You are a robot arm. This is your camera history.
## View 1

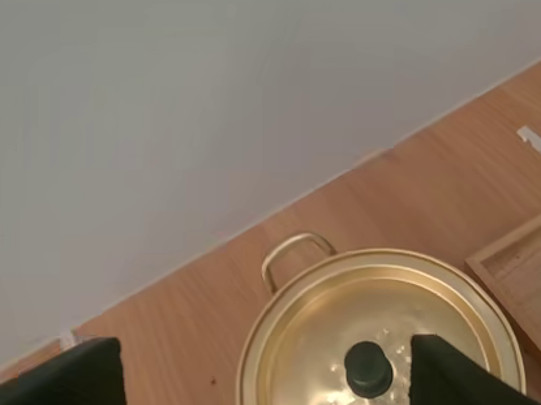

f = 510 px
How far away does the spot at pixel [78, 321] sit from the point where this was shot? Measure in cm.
47.2
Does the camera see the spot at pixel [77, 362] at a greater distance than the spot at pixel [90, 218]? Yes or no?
No
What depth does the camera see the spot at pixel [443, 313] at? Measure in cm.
30.3
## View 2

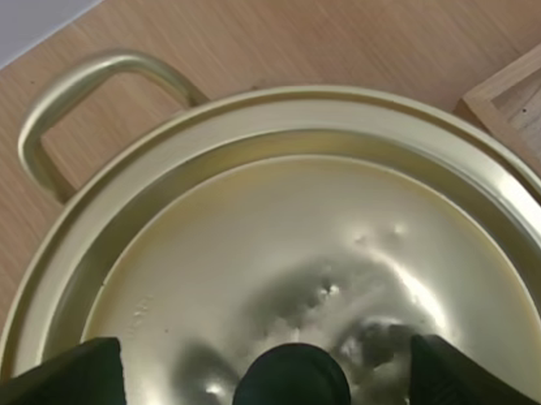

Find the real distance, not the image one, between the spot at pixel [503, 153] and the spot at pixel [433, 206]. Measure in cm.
2.4
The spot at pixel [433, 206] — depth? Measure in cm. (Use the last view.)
14.1
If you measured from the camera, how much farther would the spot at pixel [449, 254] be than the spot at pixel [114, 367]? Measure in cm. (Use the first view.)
28.9
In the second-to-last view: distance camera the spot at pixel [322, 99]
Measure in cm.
40.8
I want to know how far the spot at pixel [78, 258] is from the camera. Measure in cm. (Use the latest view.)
14.5
